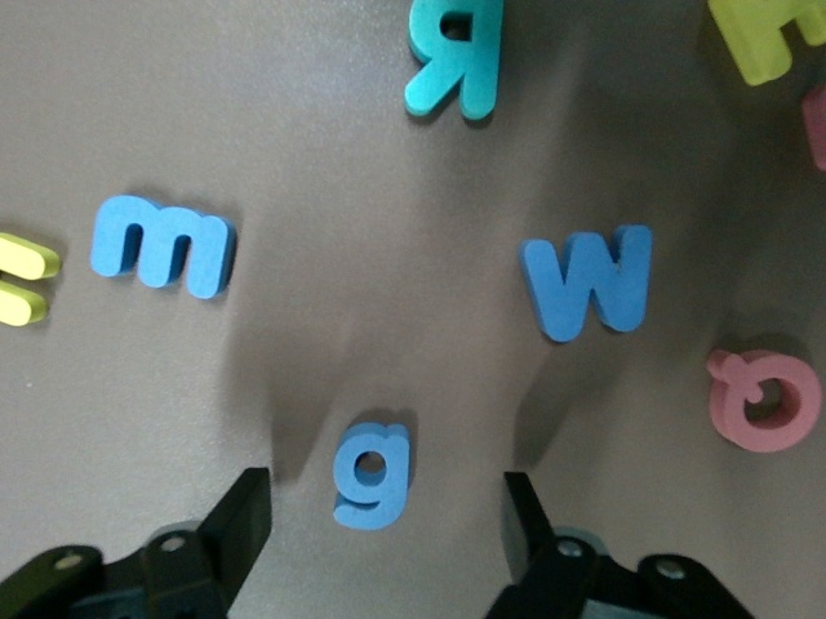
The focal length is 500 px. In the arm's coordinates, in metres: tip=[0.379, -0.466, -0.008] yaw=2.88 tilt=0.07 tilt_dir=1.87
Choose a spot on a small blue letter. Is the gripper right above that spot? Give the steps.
Small blue letter: pixel (371, 499)
Spot straight below the gripper: (385, 504)
Gap right in the image: about -0.004 m
Gap up in the image: about 0.005 m
Image right, in the arm's axes = (cos(yaw), sin(yaw)) = (cos(2.88), sin(2.88)) = (-0.966, 0.259)
Image up, in the arm's axes = (-sin(yaw), cos(yaw)) = (-0.259, -0.966)
Move = gap right * image right + gap up * image up = -0.004 * (-0.966, 0.259) + 0.005 * (-0.259, -0.966) = (0.003, -0.006) m
New position = tip + move = (0.379, -0.466) + (0.003, -0.006) = (0.382, -0.472) m
Distance to move = sqrt(0.003^2 + (-0.006)^2) = 0.007 m
Lined up (within 0.02 m)? 0.007 < 0.02, so yes
